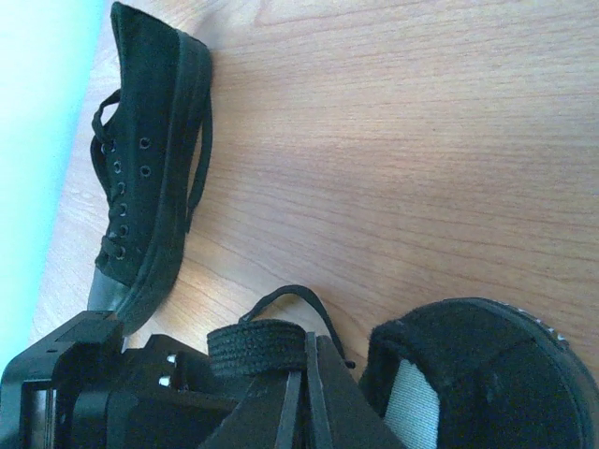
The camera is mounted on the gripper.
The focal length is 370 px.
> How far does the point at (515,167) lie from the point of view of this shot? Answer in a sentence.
Seen from the camera, the point at (515,167) lies at a depth of 13.6 cm.
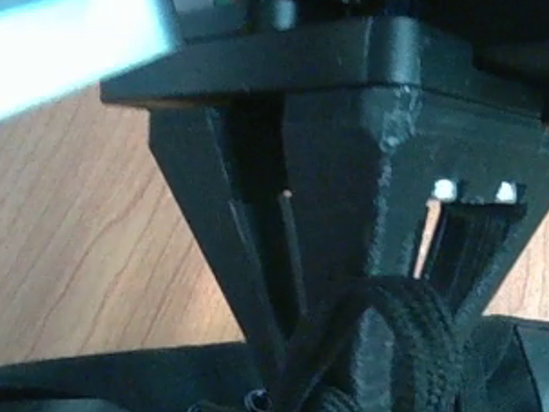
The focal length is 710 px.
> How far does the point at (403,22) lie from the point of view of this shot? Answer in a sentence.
Seen from the camera, the point at (403,22) lies at a depth of 9.3 cm.
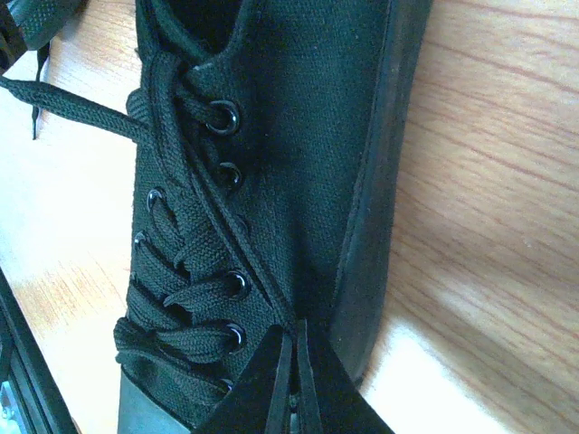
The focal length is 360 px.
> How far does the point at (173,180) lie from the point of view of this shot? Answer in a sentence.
Seen from the camera, the point at (173,180) lies at a depth of 9.4 cm.
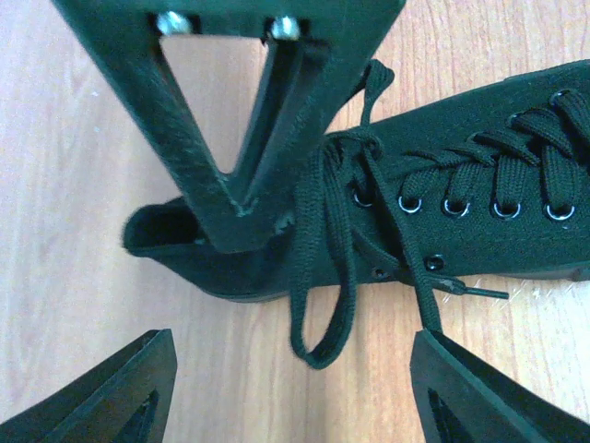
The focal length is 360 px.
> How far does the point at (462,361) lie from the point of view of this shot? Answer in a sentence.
Seen from the camera, the point at (462,361) lies at a depth of 7.4 cm.
